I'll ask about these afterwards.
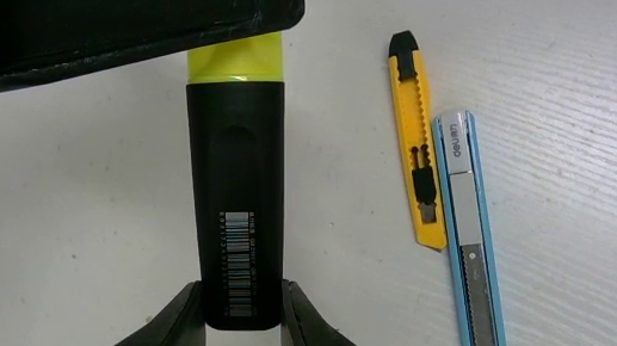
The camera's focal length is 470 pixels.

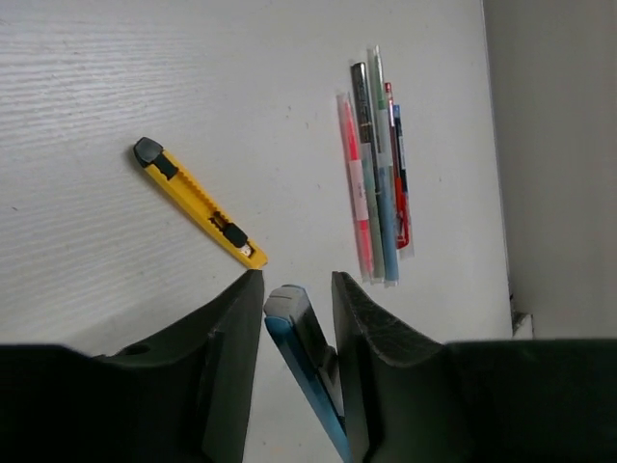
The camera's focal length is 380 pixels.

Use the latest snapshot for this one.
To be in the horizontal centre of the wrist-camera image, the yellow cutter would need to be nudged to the right.
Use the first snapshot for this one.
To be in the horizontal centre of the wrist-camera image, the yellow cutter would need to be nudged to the left.
